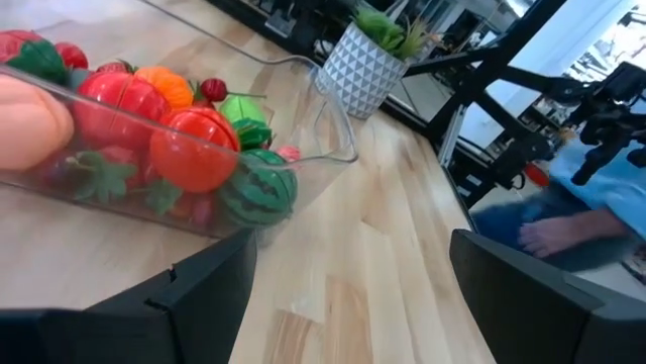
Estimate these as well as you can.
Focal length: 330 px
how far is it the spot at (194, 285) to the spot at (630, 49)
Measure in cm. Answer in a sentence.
The straight-line distance between the spot at (194, 285) and the spot at (630, 49) is 357.6cm.
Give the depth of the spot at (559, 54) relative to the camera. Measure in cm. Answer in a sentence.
The camera is separated from the spot at (559, 54) by 253.9cm.
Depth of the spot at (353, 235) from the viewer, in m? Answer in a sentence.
From where the picture was taken, the spot at (353, 235) is about 0.287m away.
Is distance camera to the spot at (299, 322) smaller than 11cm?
no
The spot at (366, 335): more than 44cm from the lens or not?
no
